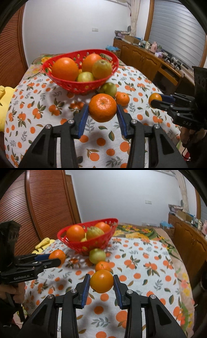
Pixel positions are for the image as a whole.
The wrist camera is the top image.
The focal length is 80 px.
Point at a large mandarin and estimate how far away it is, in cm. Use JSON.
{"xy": [102, 107], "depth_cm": 10.8}
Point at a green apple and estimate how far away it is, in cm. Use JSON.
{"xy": [108, 89], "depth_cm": 22.1}
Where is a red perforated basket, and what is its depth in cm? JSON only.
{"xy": [83, 86], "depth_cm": 17.1}
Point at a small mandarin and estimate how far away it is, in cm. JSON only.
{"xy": [122, 99], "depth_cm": 21.9}
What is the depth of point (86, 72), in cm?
23.9
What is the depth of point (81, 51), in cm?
32.4
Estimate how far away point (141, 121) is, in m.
0.195
